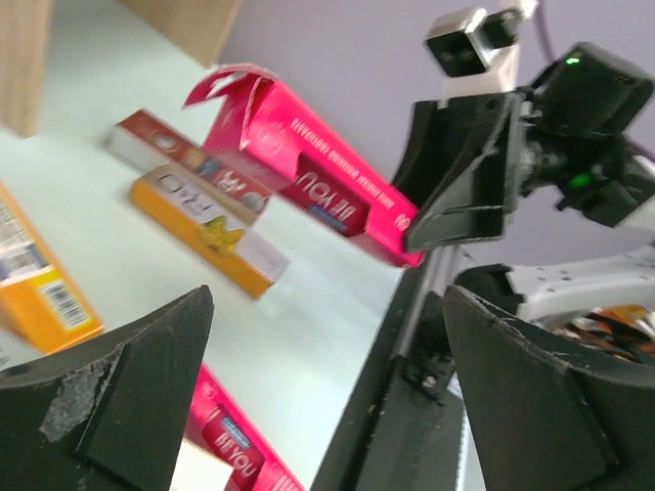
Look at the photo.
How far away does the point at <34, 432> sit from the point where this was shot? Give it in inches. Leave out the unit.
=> 2.4
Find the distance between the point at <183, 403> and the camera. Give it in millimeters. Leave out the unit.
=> 121
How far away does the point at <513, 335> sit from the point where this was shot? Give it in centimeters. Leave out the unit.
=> 9.6
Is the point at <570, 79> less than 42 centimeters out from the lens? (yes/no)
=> Yes.
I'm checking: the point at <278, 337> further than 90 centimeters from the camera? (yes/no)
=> No.
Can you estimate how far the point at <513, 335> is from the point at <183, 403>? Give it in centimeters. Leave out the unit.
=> 9.6
